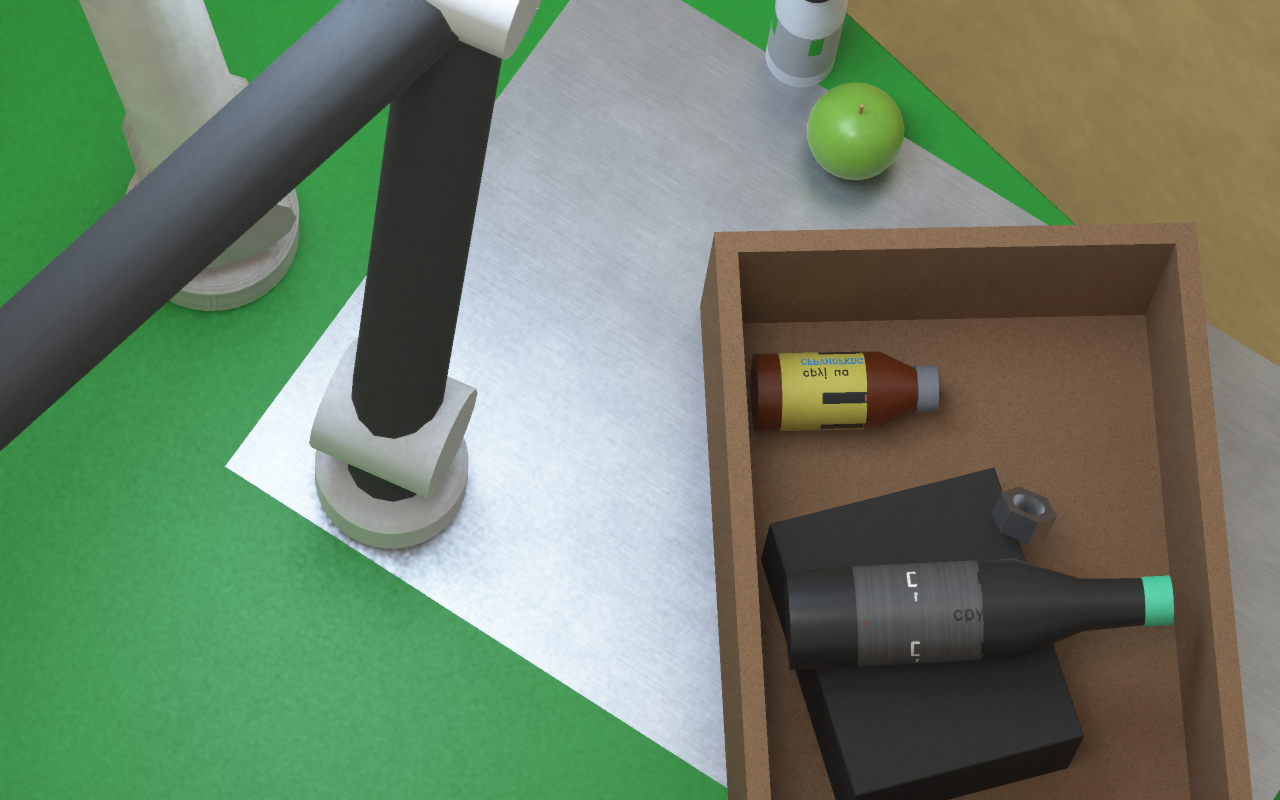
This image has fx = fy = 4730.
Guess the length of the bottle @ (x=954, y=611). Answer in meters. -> 0.23
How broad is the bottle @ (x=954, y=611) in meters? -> 0.06
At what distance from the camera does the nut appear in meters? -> 2.88
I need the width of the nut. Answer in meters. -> 0.04
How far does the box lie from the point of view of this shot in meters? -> 2.86
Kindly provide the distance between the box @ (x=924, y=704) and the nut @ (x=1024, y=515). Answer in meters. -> 0.13
